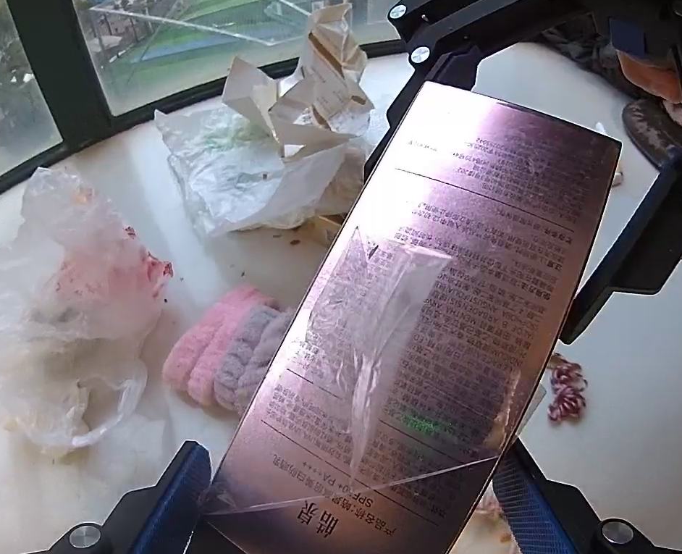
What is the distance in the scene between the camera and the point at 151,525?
7.2 cm

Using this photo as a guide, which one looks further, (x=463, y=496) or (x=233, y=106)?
(x=233, y=106)

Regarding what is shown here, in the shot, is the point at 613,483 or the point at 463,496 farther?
the point at 613,483

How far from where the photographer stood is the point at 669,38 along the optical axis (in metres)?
0.09

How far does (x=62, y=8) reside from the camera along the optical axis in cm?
41.0

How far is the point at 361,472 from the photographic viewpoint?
0.283 feet

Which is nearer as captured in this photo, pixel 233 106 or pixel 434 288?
pixel 434 288

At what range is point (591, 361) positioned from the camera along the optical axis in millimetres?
320

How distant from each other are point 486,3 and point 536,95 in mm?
581

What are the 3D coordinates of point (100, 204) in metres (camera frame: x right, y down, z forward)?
(-0.170, -0.055, 0.280)

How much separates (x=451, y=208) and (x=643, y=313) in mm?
359

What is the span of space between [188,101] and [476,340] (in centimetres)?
64.0

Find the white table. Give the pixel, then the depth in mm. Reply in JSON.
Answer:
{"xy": [680, 439], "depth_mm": 268}

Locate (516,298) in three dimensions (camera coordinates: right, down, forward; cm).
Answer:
(3.8, 0.4, 9.0)

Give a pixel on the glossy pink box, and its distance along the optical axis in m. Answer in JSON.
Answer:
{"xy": [427, 330], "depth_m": 0.093}

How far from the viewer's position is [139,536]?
0.222ft

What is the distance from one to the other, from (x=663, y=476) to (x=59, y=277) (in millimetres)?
490

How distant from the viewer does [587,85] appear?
646 millimetres

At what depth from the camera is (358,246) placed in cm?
10.4
